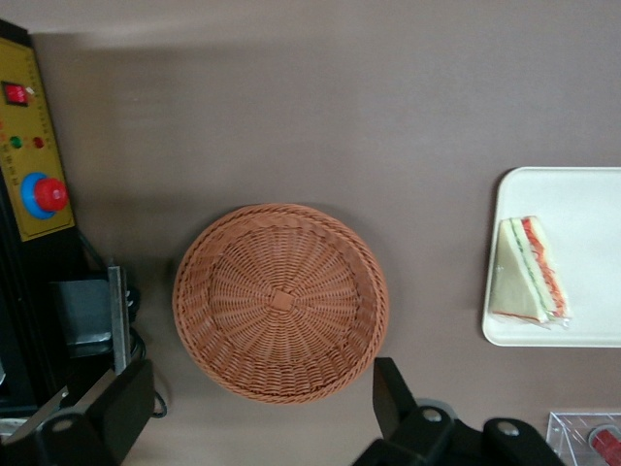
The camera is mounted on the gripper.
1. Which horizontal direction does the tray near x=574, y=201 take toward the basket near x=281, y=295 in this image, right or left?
left
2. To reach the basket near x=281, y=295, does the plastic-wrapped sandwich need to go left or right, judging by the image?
left
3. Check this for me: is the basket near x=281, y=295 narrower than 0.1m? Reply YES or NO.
NO
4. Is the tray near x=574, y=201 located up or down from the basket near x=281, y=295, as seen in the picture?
up
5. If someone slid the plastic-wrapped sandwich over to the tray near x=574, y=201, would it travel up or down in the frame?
up
